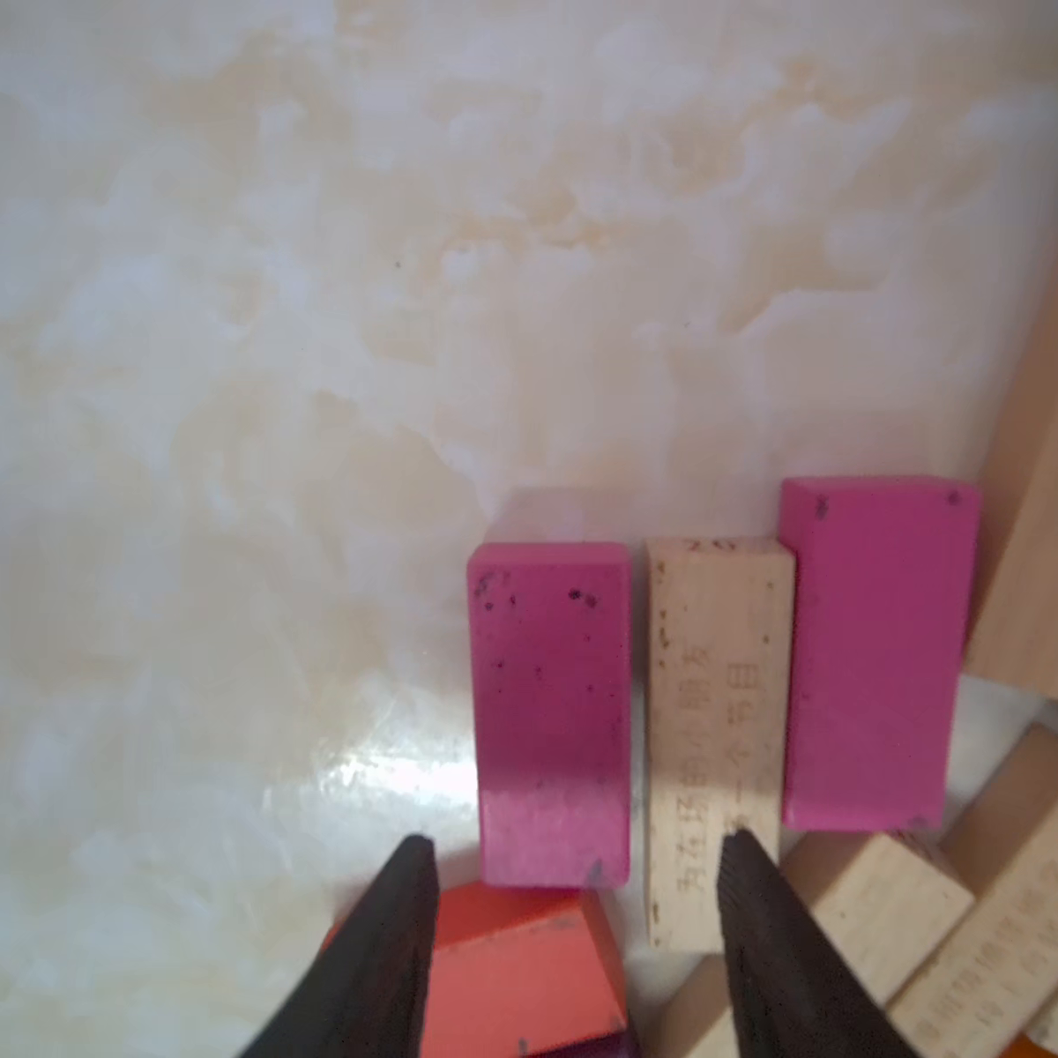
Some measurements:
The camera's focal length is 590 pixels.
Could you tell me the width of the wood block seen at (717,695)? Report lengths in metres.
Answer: 0.026m
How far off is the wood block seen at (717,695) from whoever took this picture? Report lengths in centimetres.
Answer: 11.0cm
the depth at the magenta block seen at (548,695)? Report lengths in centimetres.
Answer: 10.8cm
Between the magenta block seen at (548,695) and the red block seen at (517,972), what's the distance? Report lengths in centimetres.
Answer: 5.8cm
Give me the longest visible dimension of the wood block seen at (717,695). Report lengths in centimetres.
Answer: 7.8cm
